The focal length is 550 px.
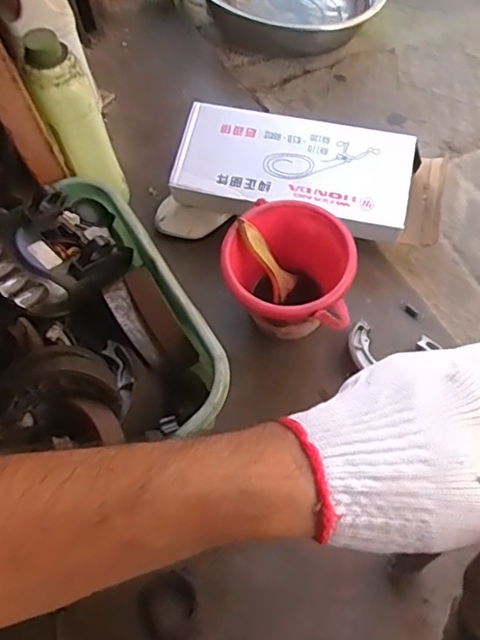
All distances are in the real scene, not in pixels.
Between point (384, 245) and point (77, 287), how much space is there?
0.430m

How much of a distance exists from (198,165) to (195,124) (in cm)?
6.6

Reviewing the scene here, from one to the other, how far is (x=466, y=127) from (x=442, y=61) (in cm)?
19.1

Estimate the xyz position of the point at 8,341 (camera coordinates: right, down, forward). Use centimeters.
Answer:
(-23.0, 1.9, 58.9)

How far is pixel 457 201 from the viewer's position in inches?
32.85

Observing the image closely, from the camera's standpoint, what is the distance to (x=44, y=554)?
0.229 m

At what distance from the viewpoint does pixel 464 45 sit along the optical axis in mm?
1054

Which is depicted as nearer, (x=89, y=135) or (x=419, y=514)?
(x=419, y=514)

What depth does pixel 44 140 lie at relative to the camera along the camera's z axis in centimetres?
60.1

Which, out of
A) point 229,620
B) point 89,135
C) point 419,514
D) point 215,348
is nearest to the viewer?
point 419,514

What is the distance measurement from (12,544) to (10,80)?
454 millimetres

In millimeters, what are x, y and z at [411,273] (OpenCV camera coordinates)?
(244, -67, 766)

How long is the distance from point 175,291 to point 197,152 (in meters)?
0.254

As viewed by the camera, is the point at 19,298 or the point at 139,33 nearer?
the point at 19,298

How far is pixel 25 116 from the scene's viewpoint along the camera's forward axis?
0.567 metres

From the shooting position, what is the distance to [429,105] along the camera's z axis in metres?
0.942

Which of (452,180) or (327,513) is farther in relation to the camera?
(452,180)

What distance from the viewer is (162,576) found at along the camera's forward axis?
24.36 inches

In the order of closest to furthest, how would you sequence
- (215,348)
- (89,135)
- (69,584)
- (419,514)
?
1. (419,514)
2. (69,584)
3. (215,348)
4. (89,135)

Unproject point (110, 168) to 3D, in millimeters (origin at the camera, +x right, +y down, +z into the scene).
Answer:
(-174, -207, 760)

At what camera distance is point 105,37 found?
1002 mm

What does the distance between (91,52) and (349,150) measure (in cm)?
53.8

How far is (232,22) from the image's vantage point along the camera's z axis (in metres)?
0.966
